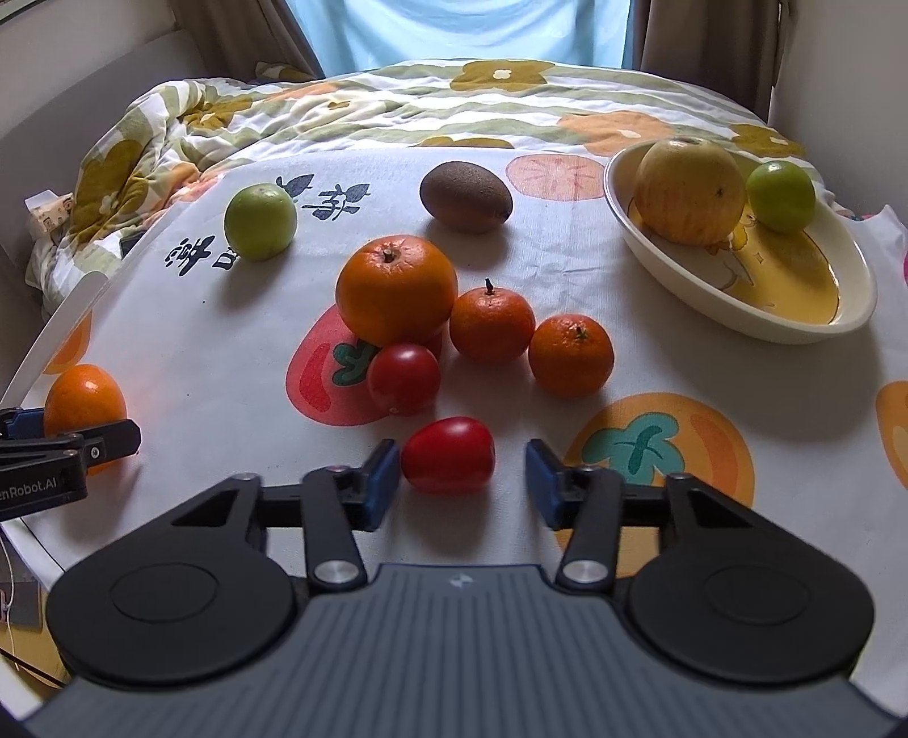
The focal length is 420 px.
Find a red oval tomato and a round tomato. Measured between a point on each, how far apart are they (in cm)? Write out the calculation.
Red oval tomato: pixel (449, 455), depth ≈ 12.9 cm
Round tomato: pixel (404, 379), depth ≈ 17.1 cm
Gap in the image plane ≈ 2.8 cm
Depth gap = 17.1 − 12.9 = 4.2 cm
Total distance = √(gap in the image plane² + depth gap²) = √(2.8² + 4.2²) = 5.0 cm
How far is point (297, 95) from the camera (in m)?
0.989
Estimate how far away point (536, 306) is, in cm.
21.8
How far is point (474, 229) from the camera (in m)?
0.250
